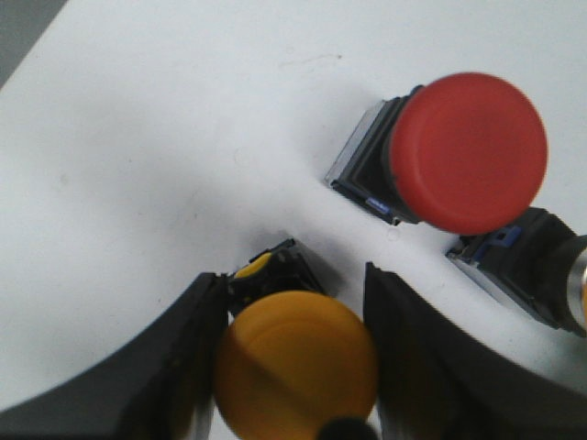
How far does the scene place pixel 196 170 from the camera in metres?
0.172

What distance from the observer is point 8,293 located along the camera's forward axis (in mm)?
164

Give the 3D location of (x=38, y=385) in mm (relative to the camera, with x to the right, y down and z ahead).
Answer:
(-94, 68, 167)

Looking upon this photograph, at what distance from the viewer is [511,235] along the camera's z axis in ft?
0.514

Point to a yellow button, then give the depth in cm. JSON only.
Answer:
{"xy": [295, 364], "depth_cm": 10.0}

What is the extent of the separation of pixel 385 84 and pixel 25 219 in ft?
0.475

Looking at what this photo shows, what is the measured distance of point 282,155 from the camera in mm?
176

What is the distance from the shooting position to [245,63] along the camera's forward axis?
0.566ft

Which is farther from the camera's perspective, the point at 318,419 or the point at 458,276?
the point at 458,276

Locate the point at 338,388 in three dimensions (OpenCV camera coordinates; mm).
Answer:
(10, 42, 100)

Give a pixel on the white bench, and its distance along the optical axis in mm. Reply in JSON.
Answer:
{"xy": [138, 164], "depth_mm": 169}

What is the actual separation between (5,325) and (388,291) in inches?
5.55

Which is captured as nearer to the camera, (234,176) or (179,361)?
(179,361)

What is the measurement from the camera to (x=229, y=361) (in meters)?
0.102

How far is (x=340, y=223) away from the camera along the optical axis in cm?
18.0

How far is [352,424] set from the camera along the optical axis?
0.065 meters

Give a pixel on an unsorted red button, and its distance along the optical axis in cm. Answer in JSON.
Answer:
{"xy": [469, 152], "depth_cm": 10.6}

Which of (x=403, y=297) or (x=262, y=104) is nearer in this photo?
(x=403, y=297)

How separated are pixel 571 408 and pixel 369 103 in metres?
0.135

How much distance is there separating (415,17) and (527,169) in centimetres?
9.8
